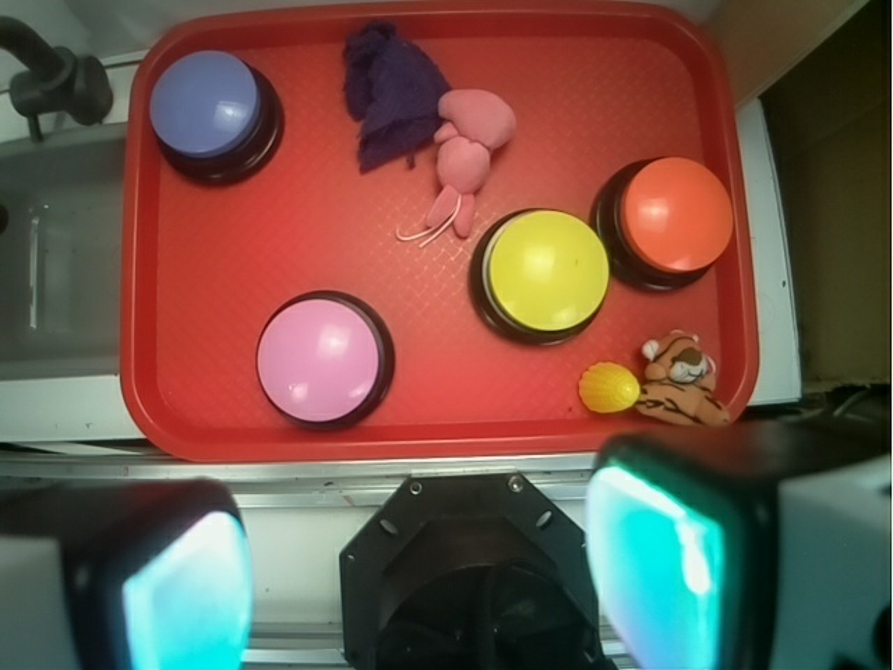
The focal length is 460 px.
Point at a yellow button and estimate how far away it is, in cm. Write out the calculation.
Position in the image: (547, 268)
Endpoints: (487, 270), (609, 270)
Size in the image = 609 - 487 = 122 px
Physical size: about 7.0 cm
Depth = focal length * physical size / size in the image = 460 * 7.0 / 122 = 26.4 cm
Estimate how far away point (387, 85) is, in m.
0.267
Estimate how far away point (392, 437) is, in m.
0.278
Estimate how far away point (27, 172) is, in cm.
28.9
